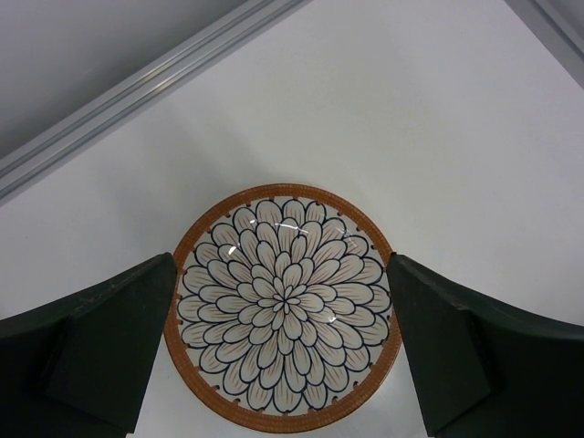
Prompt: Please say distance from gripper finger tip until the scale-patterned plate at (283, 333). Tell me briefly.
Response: About 19 cm from the scale-patterned plate.

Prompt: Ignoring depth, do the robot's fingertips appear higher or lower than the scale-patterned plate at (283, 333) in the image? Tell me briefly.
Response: The robot's fingertips are higher in the image.

